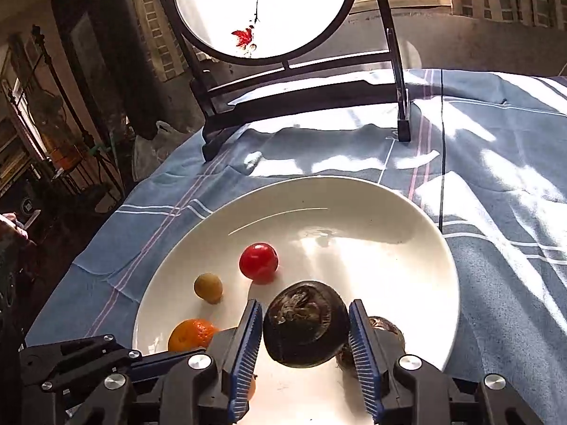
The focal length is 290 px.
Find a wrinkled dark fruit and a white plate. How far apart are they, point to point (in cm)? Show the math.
Wrinkled dark fruit: pixel (307, 322), depth ≈ 10.9 cm
White plate: pixel (354, 235), depth ≈ 25.1 cm
Offset in the image plane ≈ 5.3 cm
Depth offset = 25.1 − 10.9 = 14.2 cm
Distance = √(offset in the image plane² + depth offset²) = √(5.3² + 14.2²) = 15.2 cm
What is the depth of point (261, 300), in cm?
23.5
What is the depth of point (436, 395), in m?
0.062
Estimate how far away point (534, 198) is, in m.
0.226
